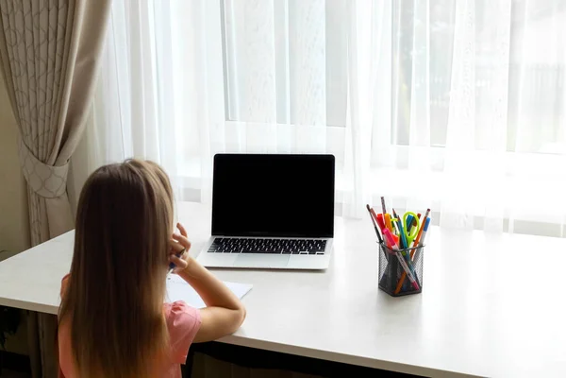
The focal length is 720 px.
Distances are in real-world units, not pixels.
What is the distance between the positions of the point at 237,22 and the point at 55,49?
561mm

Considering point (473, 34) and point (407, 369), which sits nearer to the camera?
point (407, 369)

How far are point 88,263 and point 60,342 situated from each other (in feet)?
0.65

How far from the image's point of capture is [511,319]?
1.38 m

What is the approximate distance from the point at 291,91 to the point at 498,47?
0.59 m

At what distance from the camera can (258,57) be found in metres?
2.08

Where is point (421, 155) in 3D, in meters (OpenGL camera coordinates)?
(0.39, 0.09, -2.02)

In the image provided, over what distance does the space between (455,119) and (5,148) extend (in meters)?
1.54

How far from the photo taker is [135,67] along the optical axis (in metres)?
2.21

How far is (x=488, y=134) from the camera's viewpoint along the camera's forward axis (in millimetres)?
1914

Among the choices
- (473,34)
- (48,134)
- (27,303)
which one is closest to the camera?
(27,303)

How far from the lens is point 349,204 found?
2104 millimetres

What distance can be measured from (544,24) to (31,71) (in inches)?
58.5

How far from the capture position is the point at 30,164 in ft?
7.48

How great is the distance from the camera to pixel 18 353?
2.65 meters

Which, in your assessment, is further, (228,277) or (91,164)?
(91,164)

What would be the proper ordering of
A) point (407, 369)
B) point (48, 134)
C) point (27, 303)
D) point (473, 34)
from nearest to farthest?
point (407, 369), point (27, 303), point (473, 34), point (48, 134)

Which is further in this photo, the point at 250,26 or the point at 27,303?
the point at 250,26

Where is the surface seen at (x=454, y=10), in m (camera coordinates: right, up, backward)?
(0.45, 0.47, -1.88)

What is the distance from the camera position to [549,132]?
188 centimetres

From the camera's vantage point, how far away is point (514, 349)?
4.15ft

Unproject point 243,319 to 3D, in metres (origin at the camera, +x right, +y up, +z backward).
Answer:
(-0.07, -0.25, -1.38)

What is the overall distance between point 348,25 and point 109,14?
0.72 meters
